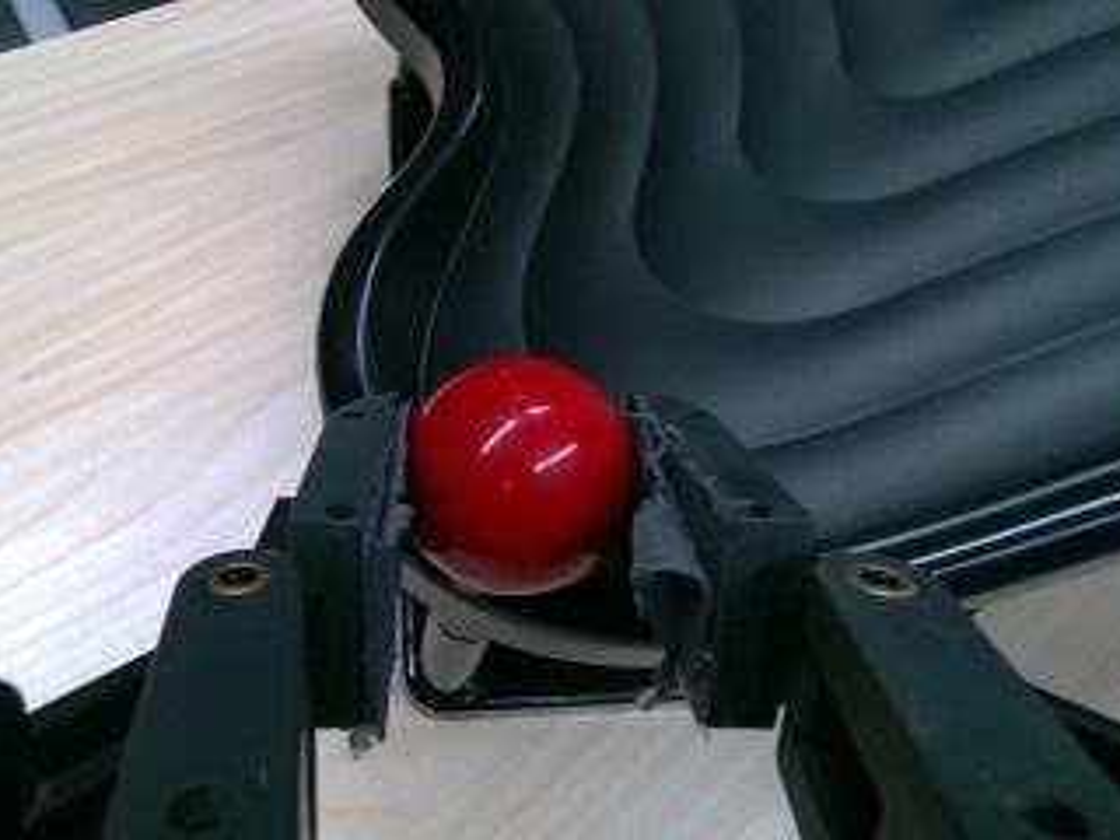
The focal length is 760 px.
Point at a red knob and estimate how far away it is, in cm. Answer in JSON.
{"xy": [519, 474], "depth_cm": 9.0}
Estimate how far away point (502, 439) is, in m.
0.090
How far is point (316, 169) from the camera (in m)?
0.322
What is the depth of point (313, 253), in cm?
29.8
